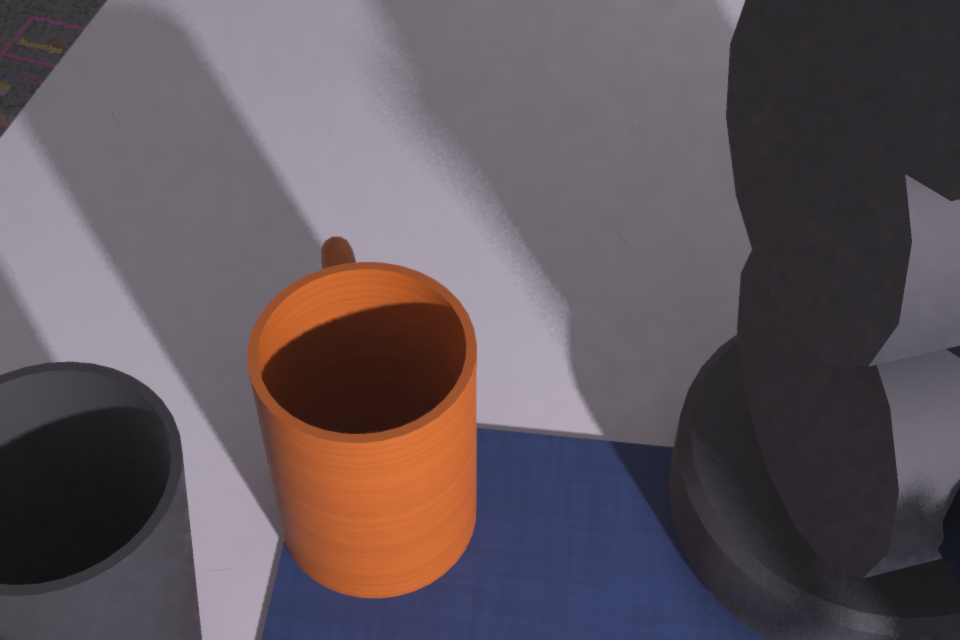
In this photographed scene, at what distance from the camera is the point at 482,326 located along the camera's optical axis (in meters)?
0.53

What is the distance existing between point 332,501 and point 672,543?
4.88 inches

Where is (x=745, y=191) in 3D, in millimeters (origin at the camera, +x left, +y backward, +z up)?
(-71, -375, 34)

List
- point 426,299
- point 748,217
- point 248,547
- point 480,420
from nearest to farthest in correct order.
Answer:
point 748,217, point 426,299, point 248,547, point 480,420

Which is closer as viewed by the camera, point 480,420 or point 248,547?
point 248,547

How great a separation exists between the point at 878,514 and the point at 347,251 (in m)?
0.18

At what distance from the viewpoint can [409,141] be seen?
593 mm

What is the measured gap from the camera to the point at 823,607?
0.42 metres

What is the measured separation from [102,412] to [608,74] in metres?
0.31

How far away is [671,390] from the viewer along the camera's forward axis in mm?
512

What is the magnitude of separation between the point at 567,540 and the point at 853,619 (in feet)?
0.33

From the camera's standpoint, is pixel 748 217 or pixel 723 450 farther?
pixel 723 450

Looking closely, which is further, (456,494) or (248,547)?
(248,547)

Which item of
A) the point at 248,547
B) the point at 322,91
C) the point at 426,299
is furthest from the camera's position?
the point at 322,91

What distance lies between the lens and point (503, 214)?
22.31 inches

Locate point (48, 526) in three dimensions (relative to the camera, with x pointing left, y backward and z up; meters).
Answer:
(0.130, -0.423, -0.062)

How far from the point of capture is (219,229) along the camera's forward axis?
561mm

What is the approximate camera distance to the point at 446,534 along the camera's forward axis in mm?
445

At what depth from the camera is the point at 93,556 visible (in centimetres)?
44.2

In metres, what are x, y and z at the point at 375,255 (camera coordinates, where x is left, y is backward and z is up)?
(0.041, -0.553, 0.025)

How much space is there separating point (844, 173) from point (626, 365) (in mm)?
212

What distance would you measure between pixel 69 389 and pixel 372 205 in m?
0.20

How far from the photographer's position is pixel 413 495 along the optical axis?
1.358ft
